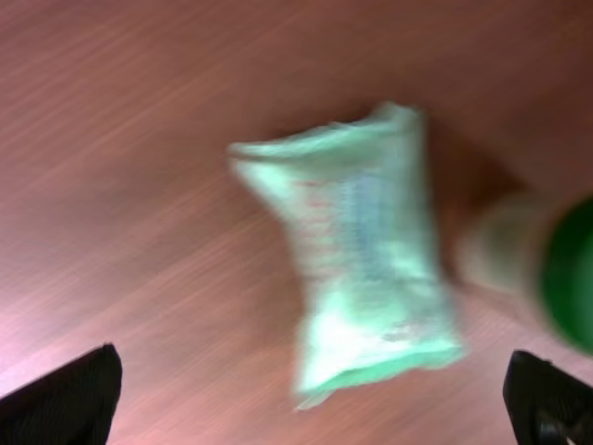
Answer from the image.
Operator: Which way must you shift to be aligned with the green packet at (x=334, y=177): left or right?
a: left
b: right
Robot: b: right
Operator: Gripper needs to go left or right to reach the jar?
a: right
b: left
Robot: a: right
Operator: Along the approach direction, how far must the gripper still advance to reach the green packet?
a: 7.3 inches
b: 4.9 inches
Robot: b: 4.9 inches
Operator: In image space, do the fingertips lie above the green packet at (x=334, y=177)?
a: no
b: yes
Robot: a: no
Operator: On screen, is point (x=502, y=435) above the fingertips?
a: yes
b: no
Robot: b: no
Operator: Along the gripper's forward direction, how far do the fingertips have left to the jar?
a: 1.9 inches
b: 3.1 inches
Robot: a: 1.9 inches
